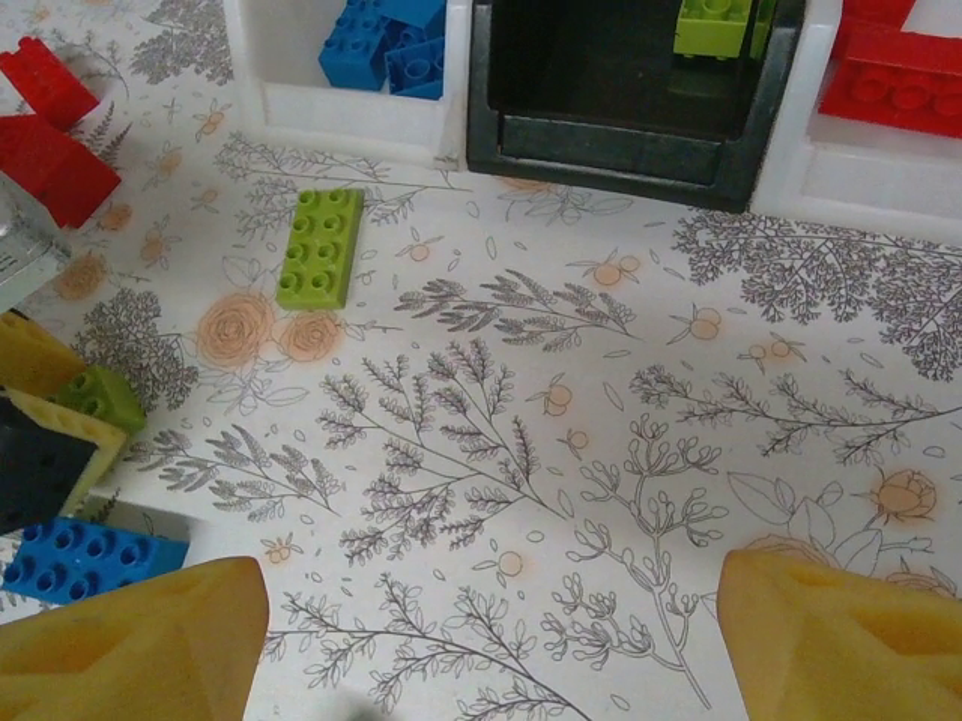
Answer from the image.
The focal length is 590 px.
The end effector reaches the black container located at (582, 96) with its fingertips after moving 0.050 metres right, 0.067 metres up and 0.255 metres forward.
The lateral and vertical move bringing the gripper in line with the lime green brick located at (710, 29) is 0.108 metres right and 0.098 metres up.
Counting only the direction the gripper points, the lime green lego located at (319, 259) is ahead of the jaw tips by 0.201 metres.
I need to move sideways to line up with the lime green lego located at (319, 259), and the move is 0.078 metres left.
The depth at the lime green brick located at (710, 29) is 0.278 metres.
